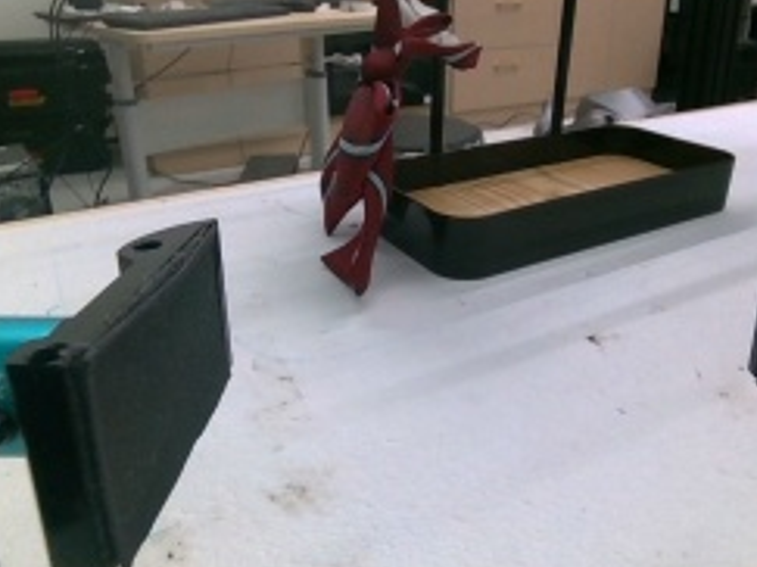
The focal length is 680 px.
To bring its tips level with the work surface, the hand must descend 8.6 centimetres.
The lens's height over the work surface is 13.5 centimetres.
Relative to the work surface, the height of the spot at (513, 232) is 2.0 centimetres.
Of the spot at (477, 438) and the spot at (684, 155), the spot at (477, 438) is lower.
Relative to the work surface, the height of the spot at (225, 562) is 0.0 centimetres.
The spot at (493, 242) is 1.8 centimetres above the work surface.
